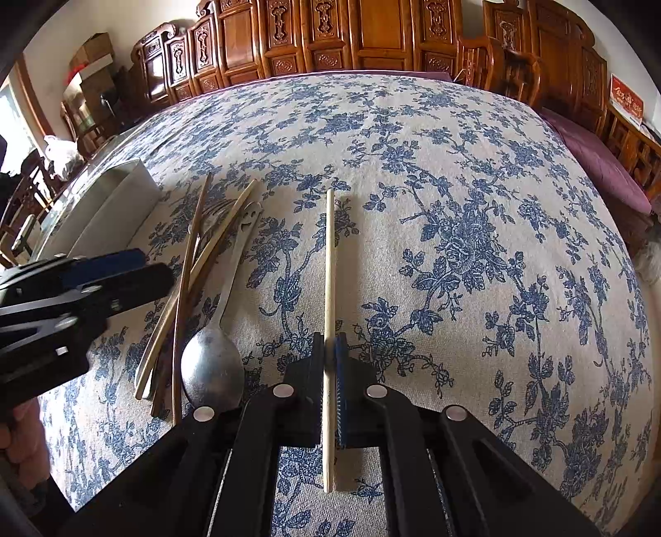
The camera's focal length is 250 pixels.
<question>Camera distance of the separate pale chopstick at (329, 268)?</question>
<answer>Approximately 5.9 inches.</answer>
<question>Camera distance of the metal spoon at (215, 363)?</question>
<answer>Approximately 4.7 inches.</answer>
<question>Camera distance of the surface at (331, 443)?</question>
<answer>Approximately 3.9 inches.</answer>
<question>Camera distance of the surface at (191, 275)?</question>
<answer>Approximately 6.2 inches.</answer>
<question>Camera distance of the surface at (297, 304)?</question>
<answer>Approximately 5.7 inches.</answer>
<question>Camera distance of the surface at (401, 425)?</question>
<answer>Approximately 2.5 inches.</answer>
